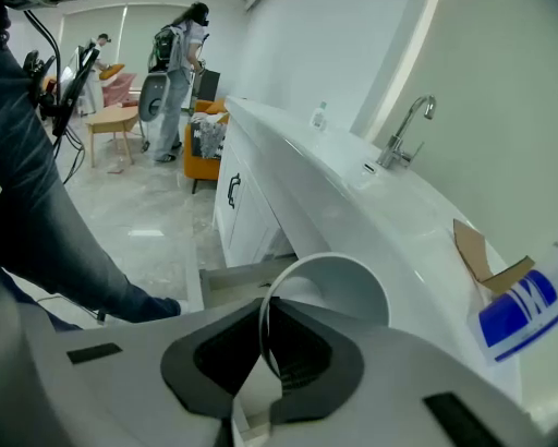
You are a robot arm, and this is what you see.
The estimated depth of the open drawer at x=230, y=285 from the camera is 30 cm.
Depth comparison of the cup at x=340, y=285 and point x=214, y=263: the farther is point x=214, y=263.
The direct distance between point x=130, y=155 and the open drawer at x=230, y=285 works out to 180 cm.
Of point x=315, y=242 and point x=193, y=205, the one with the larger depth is point x=193, y=205.
